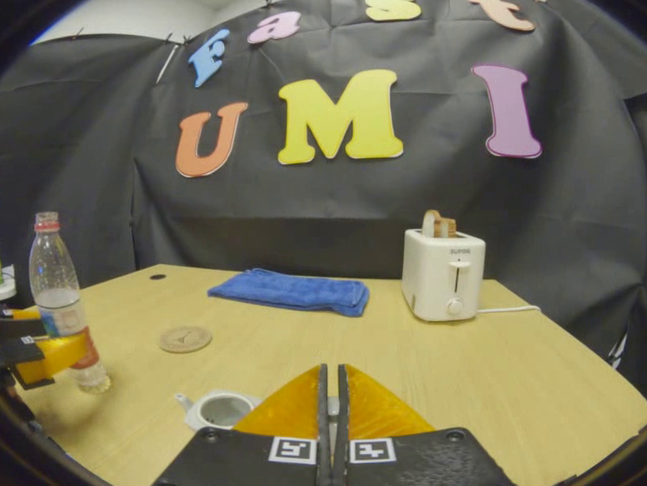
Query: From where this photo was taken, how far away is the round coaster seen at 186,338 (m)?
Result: 0.362m
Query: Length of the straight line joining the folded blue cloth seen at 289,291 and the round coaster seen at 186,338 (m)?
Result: 0.261m
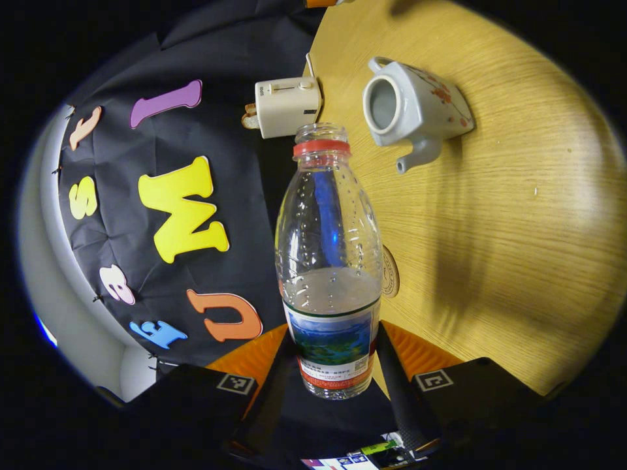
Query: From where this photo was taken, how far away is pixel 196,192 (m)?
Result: 0.568m
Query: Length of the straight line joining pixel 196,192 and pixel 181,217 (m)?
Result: 0.110m
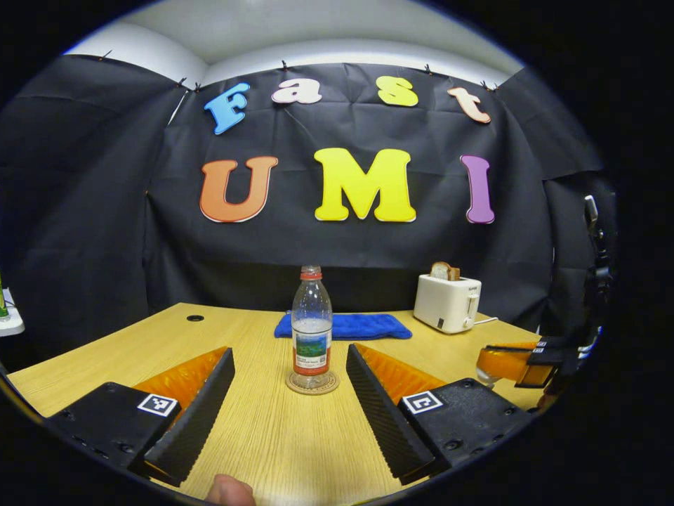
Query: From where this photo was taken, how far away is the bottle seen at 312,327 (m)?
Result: 0.279m
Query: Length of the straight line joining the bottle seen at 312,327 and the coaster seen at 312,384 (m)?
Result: 0.108m
